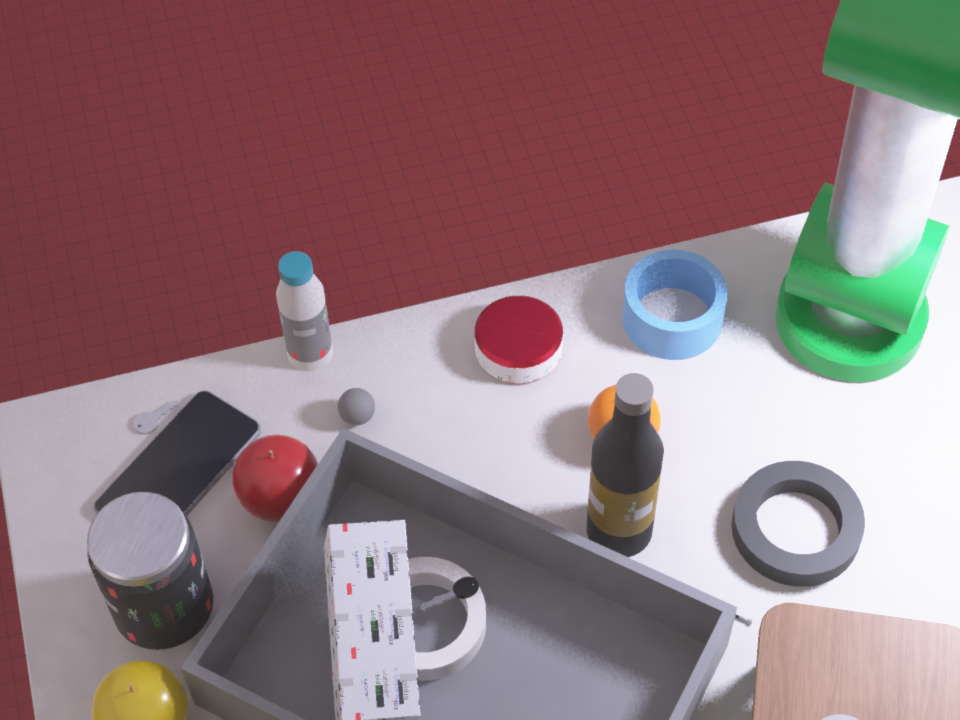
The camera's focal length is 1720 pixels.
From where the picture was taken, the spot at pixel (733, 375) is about 1.64 m away.
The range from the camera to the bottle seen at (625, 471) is 1.41 m.
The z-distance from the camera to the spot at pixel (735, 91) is 2.91 m.
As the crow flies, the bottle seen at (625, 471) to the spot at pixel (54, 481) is 0.54 m.
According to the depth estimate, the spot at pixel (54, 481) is 1.59 m from the camera.
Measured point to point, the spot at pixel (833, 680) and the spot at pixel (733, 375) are 0.37 m apart.
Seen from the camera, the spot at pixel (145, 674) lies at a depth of 1.40 m.
